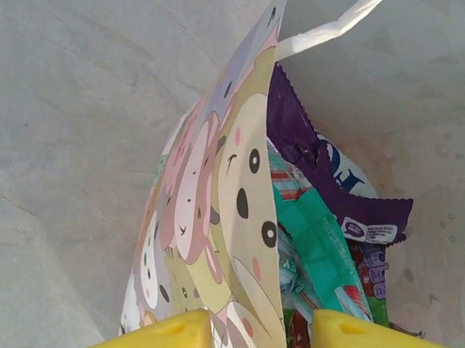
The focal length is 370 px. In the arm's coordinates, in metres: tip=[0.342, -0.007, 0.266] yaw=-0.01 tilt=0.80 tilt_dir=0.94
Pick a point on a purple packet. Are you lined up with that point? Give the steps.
Purple packet: pixel (372, 221)
Where the gripper would land if lowered straight down: (261, 329)
Gap right in the picture ~ 0.103 m
Gap up in the picture ~ 0.035 m
Picture right, in the arm's axes = (cos(yaw), sin(yaw)) = (cos(-0.01), sin(-0.01)) = (1.000, -0.010)
Picture up, in the arm's axes = (-sin(yaw), cos(yaw)) = (0.010, 1.000)
Move = gap right * picture right + gap up * picture up = 0.103 * (1.000, -0.010) + 0.035 * (0.010, 1.000) = (0.103, 0.034) m
Target = tip + move = (0.342, -0.007) + (0.103, 0.034) = (0.445, 0.027) m
Distance to move = sqrt(0.103**2 + 0.034**2) = 0.108 m
Lined up (within 0.02 m)? 0.108 >= 0.02, so no
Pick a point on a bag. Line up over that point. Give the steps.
Bag: pixel (443, 106)
Where the gripper would land if lowered straight down: (261, 329)
Gap right in the picture ~ 0.129 m
Gap up in the picture ~ 0.095 m
Picture right, in the arm's axes = (cos(yaw), sin(yaw)) = (cos(-0.01), sin(-0.01)) = (1.000, -0.010)
Picture up, in the arm's axes = (-sin(yaw), cos(yaw)) = (0.010, 1.000)
Move = gap right * picture right + gap up * picture up = 0.129 * (1.000, -0.010) + 0.095 * (0.010, 1.000) = (0.130, 0.094) m
Target = tip + move = (0.342, -0.007) + (0.130, 0.094) = (0.472, 0.087) m
Distance to move = sqrt(0.130**2 + 0.094**2) = 0.160 m
Already lined up (within 0.02 m)? 0.160 >= 0.02, so no
